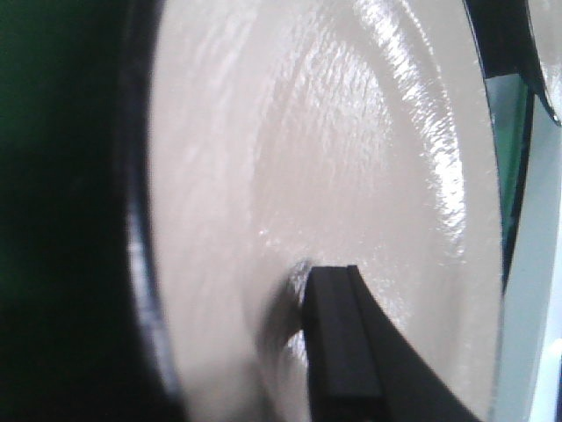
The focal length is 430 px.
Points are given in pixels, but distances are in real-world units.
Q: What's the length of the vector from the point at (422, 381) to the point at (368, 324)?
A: 1.6 cm.
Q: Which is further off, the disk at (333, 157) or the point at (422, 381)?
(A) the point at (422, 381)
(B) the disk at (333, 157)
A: B
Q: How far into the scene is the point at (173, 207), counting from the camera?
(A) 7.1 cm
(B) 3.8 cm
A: A
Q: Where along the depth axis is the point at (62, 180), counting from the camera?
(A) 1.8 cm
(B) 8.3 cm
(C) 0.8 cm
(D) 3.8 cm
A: B
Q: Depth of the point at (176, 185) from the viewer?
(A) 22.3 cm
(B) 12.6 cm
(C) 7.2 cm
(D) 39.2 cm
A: C
